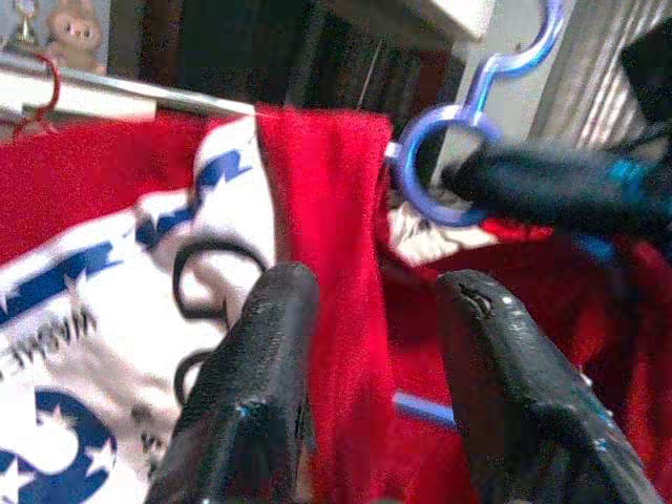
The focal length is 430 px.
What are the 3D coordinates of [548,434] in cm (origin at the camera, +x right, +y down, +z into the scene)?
(2.8, 2.5, 5.8)

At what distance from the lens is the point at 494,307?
0.07 m

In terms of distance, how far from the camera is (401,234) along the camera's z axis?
0.84 m

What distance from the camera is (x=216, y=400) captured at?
5.9cm

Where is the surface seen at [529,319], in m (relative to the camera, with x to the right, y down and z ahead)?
(0.033, 0.012, 0.073)

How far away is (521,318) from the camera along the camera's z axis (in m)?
0.07

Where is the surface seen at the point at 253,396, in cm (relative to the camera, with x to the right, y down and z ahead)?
(-1.2, 2.0, 5.9)

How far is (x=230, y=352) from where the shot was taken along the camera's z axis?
0.07 meters

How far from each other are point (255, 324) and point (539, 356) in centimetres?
4.5

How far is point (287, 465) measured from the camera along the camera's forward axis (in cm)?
6.4

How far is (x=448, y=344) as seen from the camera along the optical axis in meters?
0.09

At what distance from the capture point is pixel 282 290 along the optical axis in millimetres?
81

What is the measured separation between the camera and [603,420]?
0.06 metres
